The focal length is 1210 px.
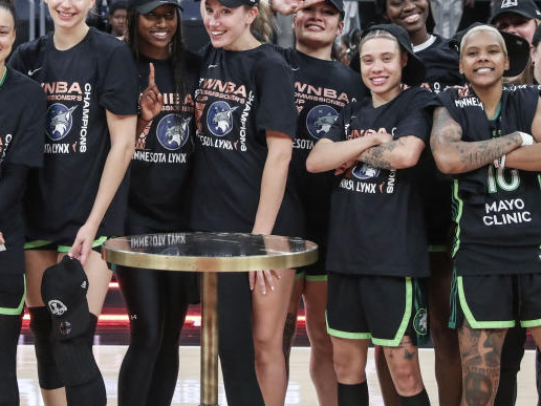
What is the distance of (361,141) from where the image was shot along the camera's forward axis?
4.17 meters

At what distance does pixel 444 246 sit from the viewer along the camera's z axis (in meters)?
4.57

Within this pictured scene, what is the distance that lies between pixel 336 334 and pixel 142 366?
0.69 metres

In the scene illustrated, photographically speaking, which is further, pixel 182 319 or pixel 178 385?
pixel 178 385

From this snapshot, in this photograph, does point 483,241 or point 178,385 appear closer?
point 483,241

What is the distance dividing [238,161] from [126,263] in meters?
1.01

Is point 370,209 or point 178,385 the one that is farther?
point 178,385

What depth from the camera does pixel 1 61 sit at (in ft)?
13.5

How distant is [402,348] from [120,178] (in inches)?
44.5

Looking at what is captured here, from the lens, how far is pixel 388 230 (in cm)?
421

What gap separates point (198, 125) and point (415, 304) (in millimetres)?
1004

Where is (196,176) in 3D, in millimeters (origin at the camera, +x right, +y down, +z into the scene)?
(-268, -95, 4387)

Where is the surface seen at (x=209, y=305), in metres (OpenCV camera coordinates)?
(-0.18, 0.31, 3.63)

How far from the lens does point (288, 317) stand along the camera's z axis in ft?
16.0

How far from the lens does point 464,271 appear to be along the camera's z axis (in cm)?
410

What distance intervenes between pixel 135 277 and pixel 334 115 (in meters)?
0.98

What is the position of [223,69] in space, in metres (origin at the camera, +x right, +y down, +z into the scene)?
(-0.17, -0.48, 4.38)

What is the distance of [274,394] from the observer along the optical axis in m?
4.44

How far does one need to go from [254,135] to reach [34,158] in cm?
79

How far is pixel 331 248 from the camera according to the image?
429 cm

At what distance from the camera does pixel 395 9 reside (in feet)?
15.5
